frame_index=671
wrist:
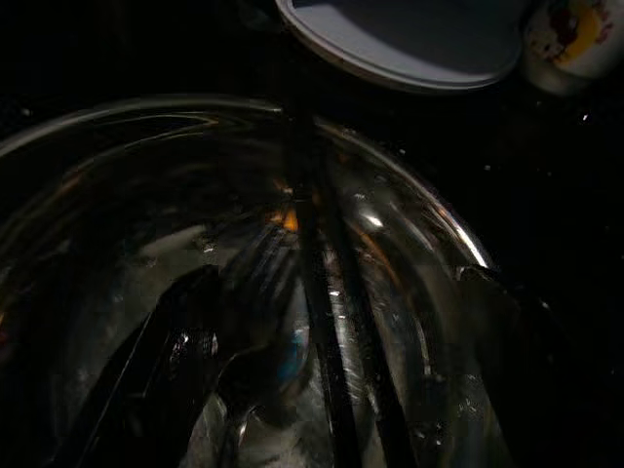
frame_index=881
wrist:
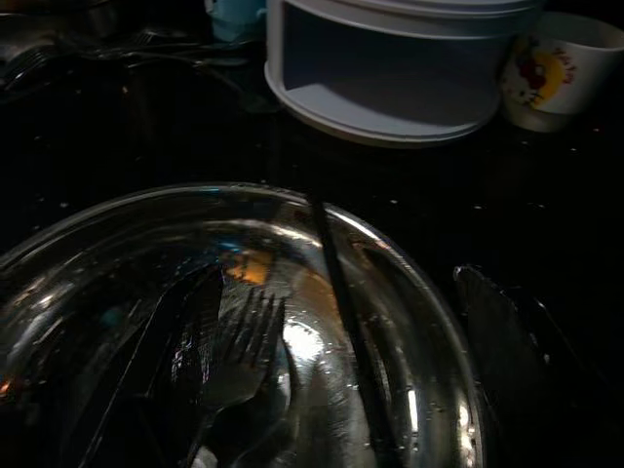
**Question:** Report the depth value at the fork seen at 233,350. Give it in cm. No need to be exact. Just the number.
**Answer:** 17

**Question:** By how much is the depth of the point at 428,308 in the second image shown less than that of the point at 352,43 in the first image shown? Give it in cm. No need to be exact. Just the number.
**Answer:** 16

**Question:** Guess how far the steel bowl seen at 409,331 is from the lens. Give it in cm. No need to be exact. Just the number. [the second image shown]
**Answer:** 16

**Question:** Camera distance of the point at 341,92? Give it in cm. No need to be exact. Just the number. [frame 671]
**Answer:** 30

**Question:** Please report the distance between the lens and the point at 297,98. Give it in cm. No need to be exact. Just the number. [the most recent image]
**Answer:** 36

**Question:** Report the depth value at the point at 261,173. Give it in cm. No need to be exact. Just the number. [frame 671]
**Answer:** 16

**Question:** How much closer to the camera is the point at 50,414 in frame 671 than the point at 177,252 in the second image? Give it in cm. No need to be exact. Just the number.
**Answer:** 5

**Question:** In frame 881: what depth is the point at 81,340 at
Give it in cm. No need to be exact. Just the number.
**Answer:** 18

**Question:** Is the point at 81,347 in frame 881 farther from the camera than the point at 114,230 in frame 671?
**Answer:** yep

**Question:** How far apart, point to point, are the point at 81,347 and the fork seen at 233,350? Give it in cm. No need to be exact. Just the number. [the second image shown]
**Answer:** 7

